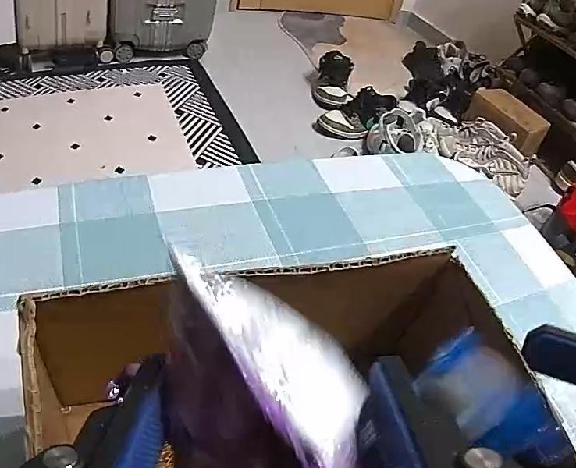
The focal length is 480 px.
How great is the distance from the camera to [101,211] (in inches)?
15.42

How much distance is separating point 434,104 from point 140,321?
6.571 feet

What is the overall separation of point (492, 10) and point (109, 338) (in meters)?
2.927

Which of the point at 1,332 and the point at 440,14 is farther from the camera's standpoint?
the point at 440,14

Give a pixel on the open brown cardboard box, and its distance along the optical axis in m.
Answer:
[364, 300], 0.259 m

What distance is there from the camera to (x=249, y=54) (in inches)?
82.16

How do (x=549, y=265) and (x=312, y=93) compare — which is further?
(x=312, y=93)

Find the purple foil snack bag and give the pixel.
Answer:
(279,377)

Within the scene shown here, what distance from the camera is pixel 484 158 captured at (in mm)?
1694

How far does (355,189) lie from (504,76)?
2.031 metres

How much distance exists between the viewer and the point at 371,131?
1.705 metres

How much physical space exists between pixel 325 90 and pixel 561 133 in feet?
3.508

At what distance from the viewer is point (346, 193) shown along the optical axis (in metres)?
0.498

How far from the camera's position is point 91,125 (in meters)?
1.439

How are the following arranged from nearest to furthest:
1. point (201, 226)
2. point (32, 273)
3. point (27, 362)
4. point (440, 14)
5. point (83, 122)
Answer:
point (27, 362)
point (32, 273)
point (201, 226)
point (83, 122)
point (440, 14)

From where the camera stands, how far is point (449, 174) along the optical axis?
22.76 inches

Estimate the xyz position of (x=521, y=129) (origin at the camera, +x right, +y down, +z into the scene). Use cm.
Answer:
(94.7, -42.9, 176.5)

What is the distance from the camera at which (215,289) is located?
4.15 inches

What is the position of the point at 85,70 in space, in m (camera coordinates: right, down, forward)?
(-0.775, -0.637, 1.676)
